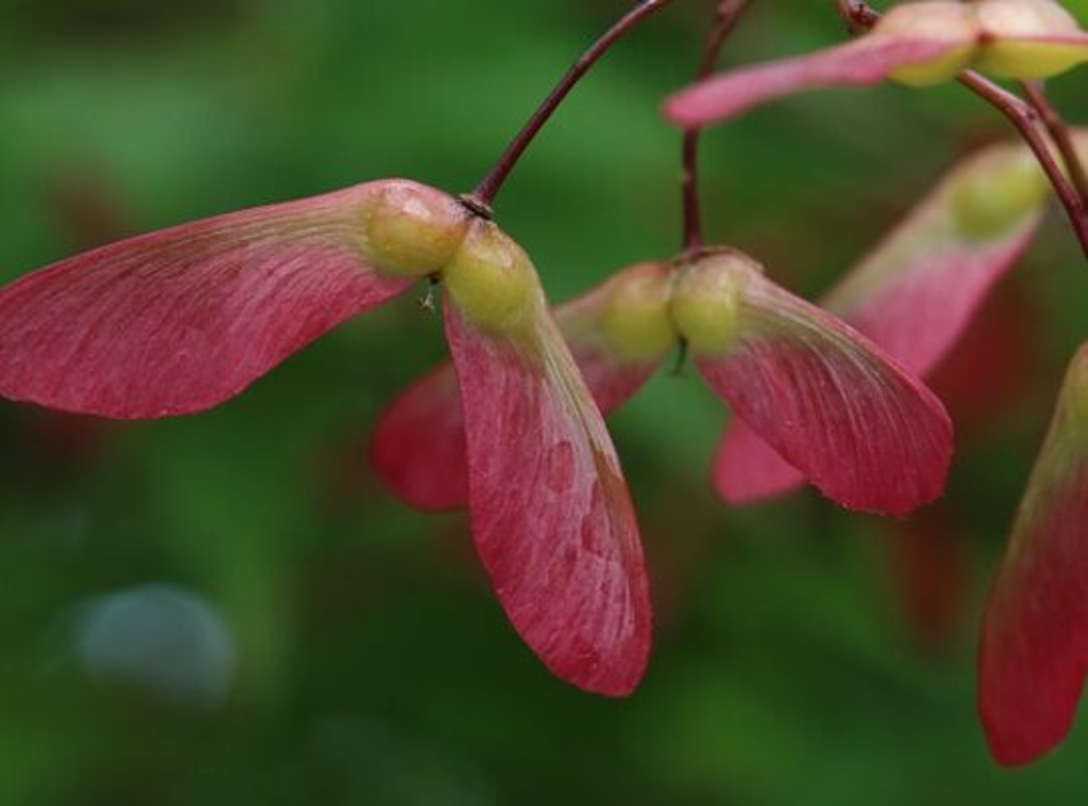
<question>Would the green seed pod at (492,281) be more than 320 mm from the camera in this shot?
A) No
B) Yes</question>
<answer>A) No</answer>
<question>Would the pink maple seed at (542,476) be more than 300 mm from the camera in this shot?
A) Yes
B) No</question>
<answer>B) No</answer>
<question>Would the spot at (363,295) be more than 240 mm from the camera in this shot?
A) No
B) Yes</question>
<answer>A) No</answer>
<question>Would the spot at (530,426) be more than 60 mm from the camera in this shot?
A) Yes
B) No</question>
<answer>A) Yes</answer>
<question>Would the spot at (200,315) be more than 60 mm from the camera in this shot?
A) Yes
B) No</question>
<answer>A) Yes</answer>
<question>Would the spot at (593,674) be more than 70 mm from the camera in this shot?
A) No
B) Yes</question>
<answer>B) Yes</answer>
